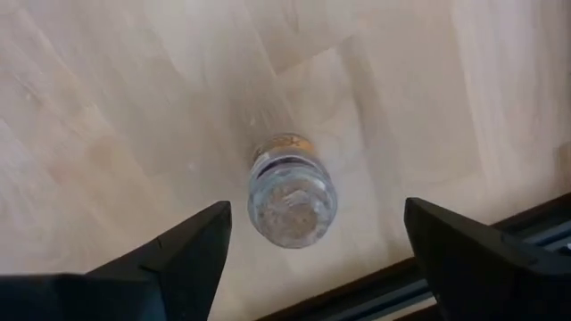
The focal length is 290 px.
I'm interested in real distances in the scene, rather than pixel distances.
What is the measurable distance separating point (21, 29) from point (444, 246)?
0.650 feet

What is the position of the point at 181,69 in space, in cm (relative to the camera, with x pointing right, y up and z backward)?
(-5.4, 4.7, -14.9)

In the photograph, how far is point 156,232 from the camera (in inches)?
7.21

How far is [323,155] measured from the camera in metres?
0.173

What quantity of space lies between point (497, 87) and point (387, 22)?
7.9 cm

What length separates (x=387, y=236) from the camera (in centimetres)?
20.0

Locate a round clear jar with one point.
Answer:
(292, 198)

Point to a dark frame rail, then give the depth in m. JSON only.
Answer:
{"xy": [528, 219], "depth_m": 0.197}

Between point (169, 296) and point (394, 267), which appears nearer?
point (169, 296)

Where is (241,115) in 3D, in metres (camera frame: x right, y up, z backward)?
(-0.025, 0.026, -0.160)

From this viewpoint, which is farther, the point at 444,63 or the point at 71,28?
the point at 444,63

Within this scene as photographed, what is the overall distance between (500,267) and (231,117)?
0.133 m

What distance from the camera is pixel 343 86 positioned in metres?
0.159

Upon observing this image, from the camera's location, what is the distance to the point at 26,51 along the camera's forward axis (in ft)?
0.457

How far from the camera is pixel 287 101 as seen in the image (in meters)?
0.159

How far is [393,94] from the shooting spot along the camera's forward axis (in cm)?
16.3

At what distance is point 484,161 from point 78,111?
0.243 m

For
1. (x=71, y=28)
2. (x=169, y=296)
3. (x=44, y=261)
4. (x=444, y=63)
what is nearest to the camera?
(x=169, y=296)

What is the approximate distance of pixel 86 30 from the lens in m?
0.138
